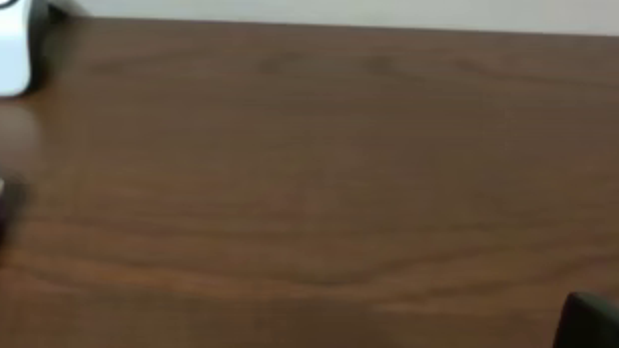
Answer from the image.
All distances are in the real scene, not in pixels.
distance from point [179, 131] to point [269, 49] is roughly 0.149m
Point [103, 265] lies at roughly 0.329m from the camera.
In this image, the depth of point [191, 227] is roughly 0.361m.
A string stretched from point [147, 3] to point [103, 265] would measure 0.330m.
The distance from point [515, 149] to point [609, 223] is 0.079m.
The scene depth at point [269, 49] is 0.553m.
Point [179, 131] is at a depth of 0.438m.
